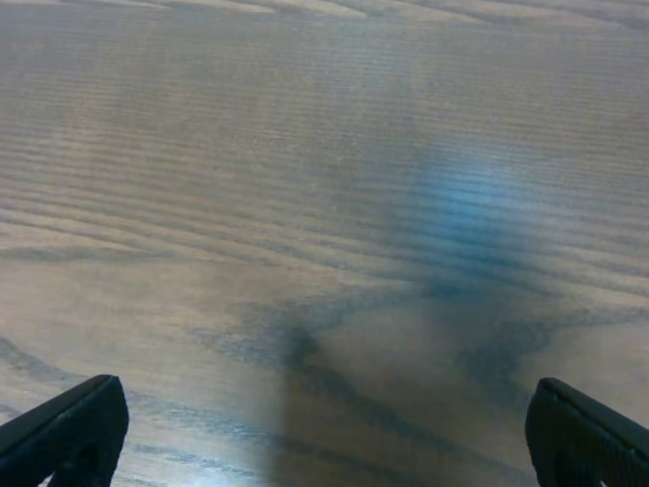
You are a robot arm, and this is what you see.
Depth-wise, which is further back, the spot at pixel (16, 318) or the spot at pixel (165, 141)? spot at pixel (165, 141)
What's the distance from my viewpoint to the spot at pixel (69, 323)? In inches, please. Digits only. 8.0
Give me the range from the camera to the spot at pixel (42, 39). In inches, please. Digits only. 11.4
